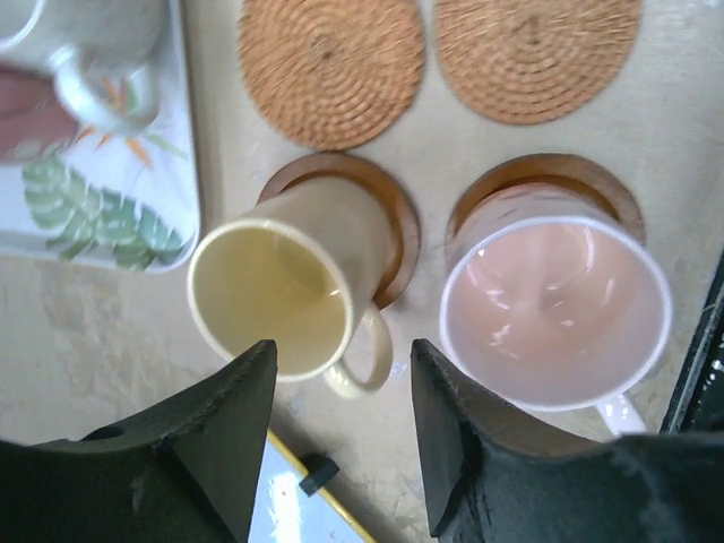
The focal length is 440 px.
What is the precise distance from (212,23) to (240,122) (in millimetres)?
57

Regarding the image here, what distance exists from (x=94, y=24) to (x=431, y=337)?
0.827ft

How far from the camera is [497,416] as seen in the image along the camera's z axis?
82 millimetres

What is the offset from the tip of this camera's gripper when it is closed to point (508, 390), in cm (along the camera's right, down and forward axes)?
(7.1, 2.7, 4.8)

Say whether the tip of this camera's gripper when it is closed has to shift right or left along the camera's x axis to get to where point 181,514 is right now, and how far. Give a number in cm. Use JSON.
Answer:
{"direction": "left", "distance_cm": 2.2}

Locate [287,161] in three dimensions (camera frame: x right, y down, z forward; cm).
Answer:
(-5.0, -7.2, 27.7)

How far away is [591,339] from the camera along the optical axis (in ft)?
0.685

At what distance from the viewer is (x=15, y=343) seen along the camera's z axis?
401 mm

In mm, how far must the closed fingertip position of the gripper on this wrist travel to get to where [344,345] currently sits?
44

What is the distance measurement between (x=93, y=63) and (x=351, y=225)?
14.8 cm

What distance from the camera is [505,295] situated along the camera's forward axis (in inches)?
9.90

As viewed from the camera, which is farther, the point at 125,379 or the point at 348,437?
the point at 125,379

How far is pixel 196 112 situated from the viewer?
0.278 m

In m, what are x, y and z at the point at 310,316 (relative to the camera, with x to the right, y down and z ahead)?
(-0.035, 0.025, 0.269)

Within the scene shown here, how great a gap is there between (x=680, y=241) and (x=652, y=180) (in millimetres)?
40

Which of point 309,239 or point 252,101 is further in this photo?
point 252,101

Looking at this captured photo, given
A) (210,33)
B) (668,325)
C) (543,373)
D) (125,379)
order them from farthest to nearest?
(125,379) → (210,33) → (543,373) → (668,325)

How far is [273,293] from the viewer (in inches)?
10.30

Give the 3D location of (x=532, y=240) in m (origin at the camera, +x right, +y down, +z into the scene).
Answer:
(0.092, -0.020, 0.246)

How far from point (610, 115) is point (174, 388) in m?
0.374

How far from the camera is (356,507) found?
37.8cm

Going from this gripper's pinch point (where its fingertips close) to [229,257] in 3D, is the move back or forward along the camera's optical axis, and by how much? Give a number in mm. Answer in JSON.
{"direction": "forward", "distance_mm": 72}

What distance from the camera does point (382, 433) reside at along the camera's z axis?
0.342 m

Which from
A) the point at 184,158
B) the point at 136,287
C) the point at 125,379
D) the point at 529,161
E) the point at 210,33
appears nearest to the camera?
the point at 529,161

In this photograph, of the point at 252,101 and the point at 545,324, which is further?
the point at 252,101

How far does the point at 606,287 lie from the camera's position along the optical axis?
220 mm

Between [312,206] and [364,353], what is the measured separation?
0.142 metres
